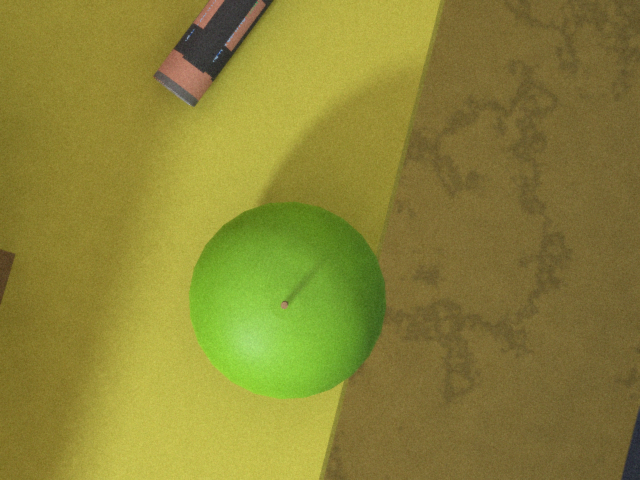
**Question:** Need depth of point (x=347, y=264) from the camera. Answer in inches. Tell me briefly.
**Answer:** Estimated at 16.6 inches.

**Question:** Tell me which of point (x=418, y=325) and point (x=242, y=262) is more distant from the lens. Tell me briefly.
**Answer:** My answer is point (x=418, y=325).

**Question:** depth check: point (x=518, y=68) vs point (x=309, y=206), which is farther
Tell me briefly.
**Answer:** Farther: point (x=518, y=68)

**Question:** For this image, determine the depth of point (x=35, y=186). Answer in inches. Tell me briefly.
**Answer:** It's roughly 19.1 inches from the lens.

